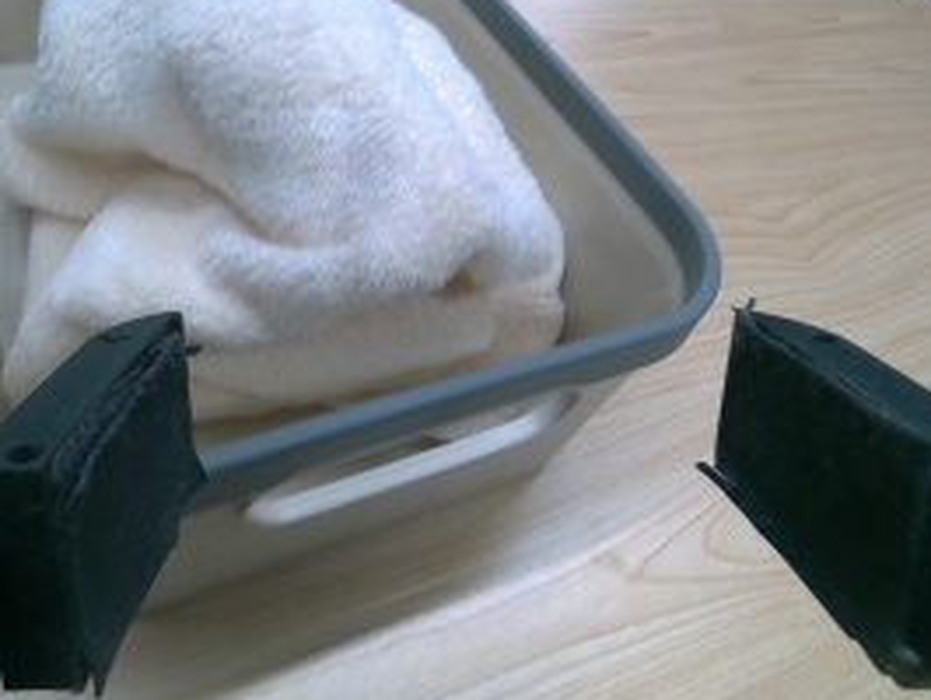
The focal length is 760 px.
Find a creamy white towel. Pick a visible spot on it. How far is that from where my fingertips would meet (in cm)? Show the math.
Where the fingertips would meet: pixel (443, 365), depth ≈ 11.4 cm
Creamy white towel: pixel (274, 159), depth ≈ 17.8 cm
Forward = object depth - fingertip depth = 17.8 - 11.4 = 6.4 cm
Right of the fingertips ≈ -3.4 cm
Down from the fingertips ≈ -4.4 cm
Distance = √(forward² + right² + down²) = √(6.4² + (-3.4)² + (-4.4)²) = 8.5 cm
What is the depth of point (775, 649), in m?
0.228
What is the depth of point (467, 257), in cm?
17.5
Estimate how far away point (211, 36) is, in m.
0.176
